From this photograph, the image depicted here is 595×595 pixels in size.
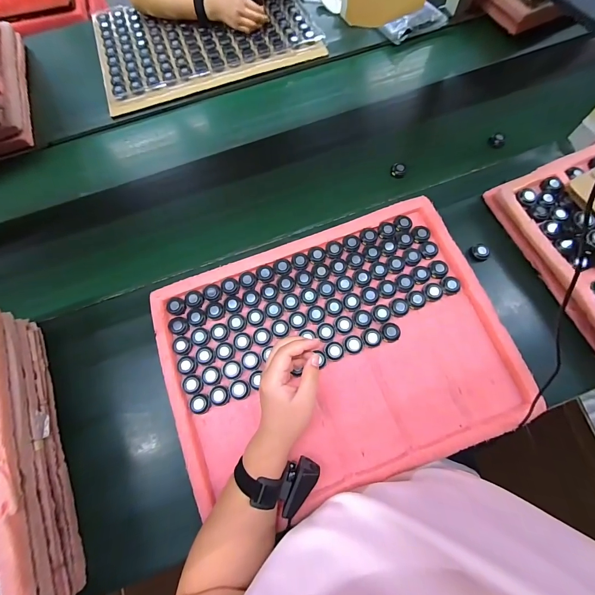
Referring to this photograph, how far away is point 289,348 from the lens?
0.34 meters

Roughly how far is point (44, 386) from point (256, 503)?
0.37m

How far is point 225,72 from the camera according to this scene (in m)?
0.69

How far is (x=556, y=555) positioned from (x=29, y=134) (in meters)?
1.00

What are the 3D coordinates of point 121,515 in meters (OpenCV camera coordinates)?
(-0.265, 0.329, 0.457)

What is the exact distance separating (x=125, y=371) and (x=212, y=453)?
219 mm

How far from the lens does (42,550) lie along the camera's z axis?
0.35 m

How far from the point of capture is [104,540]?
0.43 metres

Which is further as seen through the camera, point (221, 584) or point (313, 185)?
point (313, 185)

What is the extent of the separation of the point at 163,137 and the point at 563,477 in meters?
1.10

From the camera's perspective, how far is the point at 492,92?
75.0 centimetres

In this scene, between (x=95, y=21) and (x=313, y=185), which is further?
(x=95, y=21)

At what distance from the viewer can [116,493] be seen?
18.43 inches

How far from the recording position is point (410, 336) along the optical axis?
18.71 inches

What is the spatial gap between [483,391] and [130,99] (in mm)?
898

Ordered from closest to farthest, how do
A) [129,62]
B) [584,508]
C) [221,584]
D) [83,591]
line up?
[221,584] < [83,591] < [584,508] < [129,62]

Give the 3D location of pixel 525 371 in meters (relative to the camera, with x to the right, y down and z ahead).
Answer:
(0.330, 0.107, 0.438)

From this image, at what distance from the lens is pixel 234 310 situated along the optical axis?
0.48 m

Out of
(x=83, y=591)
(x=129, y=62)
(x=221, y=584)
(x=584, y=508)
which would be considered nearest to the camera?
(x=221, y=584)

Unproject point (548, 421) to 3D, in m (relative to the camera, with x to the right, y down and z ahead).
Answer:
(0.527, 0.260, 0.637)

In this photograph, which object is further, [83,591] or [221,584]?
[83,591]

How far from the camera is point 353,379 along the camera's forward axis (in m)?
0.46

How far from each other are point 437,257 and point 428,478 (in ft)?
1.09
